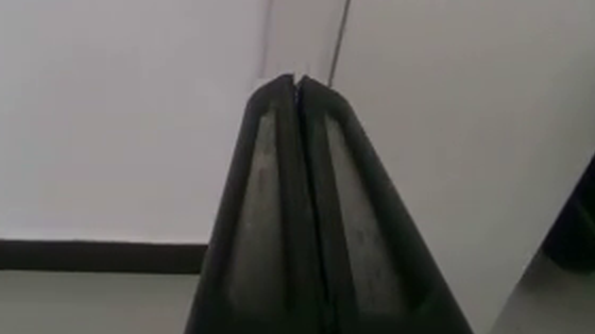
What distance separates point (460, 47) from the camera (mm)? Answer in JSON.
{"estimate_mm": 437}
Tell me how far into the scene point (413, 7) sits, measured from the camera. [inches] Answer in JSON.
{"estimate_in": 16.1}
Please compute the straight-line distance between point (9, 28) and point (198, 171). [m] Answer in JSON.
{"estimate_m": 0.280}
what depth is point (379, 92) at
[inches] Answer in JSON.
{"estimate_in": 17.8}
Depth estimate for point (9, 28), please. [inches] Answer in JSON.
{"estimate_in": 26.9}
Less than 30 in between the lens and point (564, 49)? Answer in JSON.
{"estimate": true}
